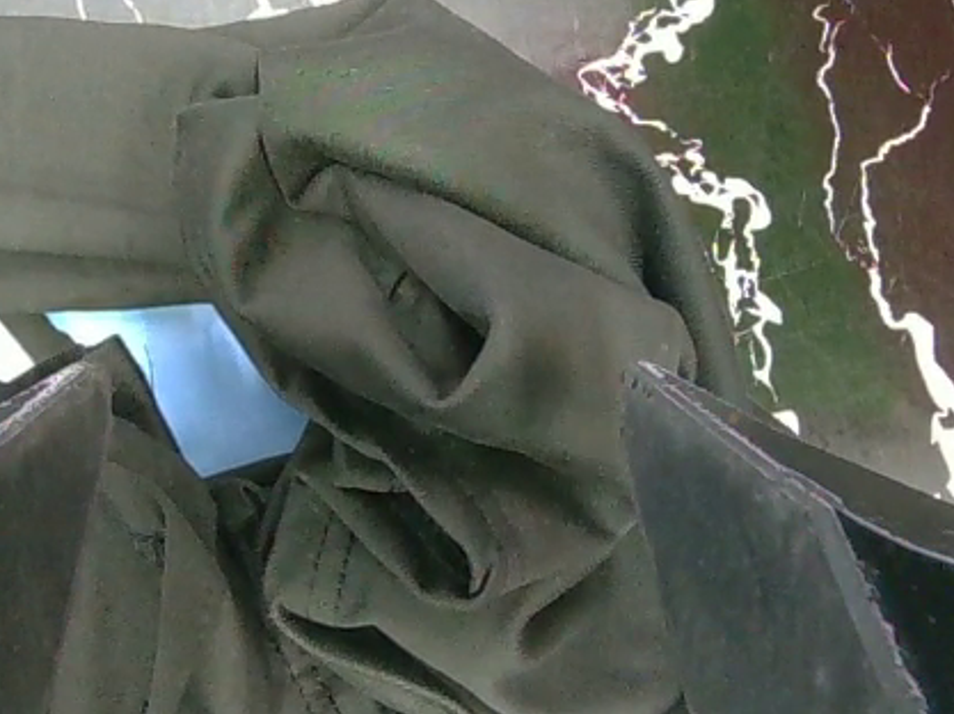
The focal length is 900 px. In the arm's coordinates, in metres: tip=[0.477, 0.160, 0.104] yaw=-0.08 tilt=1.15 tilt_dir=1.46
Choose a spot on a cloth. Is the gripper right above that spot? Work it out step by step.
Cloth: at (401, 614)
Where the gripper would land: (340, 425)
Offset right in the picture ≈ 0.015 m
Offset up in the picture ≈ -0.042 m
Picture right, in the arm's axes = (cos(yaw), sin(yaw)) = (cos(-0.08), sin(-0.08)) = (0.997, -0.080)
Picture up, in the arm's axes = (-sin(yaw), cos(yaw)) = (0.080, 0.997)
Move = offset right · picture right + offset up · picture up = 0.015 · (0.997, -0.080) + (-0.042) · (0.080, 0.997) = (0.012, -0.043) m
New position = tip + move = (0.477, 0.160) + (0.012, -0.043) = (0.489, 0.117) m
Length of the move = √(0.012² + (-0.043)²) = 0.045 m
Lined up (within 0.02 m)? 0.045 ≥ 0.02, so no
